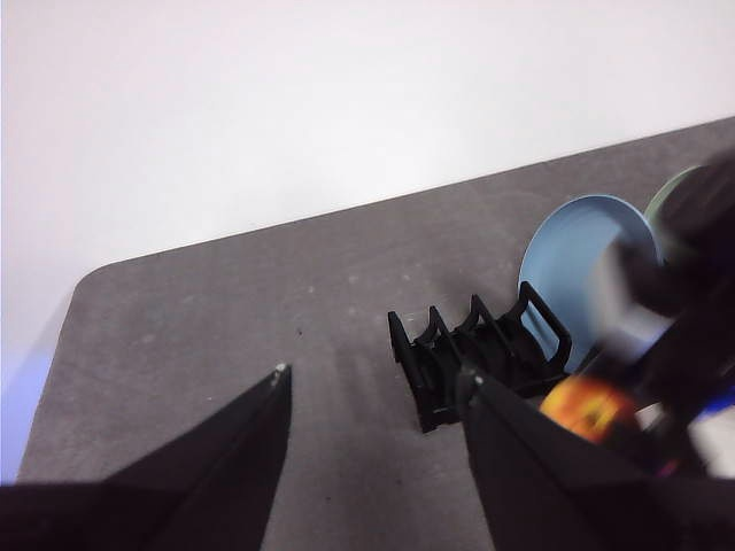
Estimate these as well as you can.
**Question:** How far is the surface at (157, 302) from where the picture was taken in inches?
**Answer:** 31.2

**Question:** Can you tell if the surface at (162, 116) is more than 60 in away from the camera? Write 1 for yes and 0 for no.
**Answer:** 0

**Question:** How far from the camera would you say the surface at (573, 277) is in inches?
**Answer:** 24.4

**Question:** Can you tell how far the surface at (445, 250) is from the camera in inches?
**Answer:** 31.9

